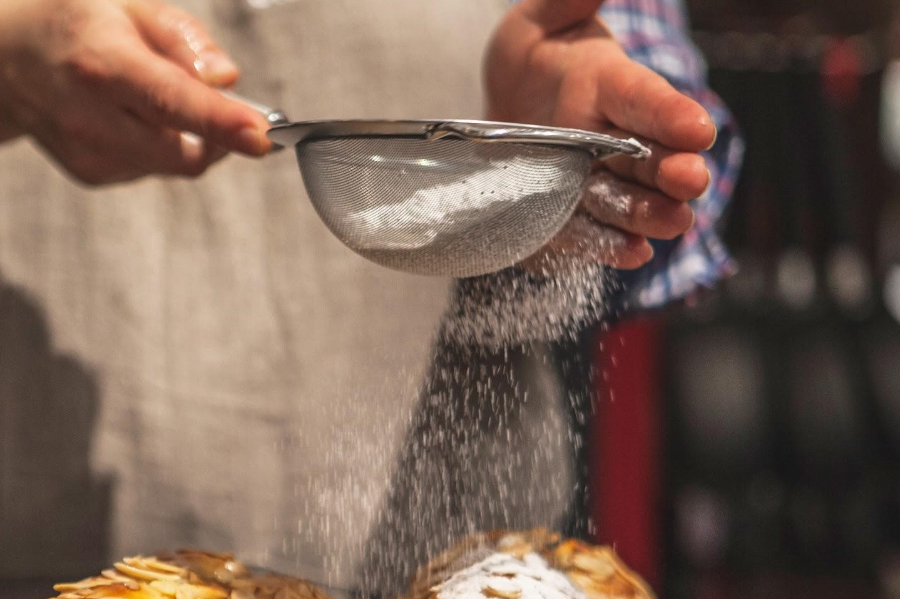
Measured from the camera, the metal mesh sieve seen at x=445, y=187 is 872 millimetres away.
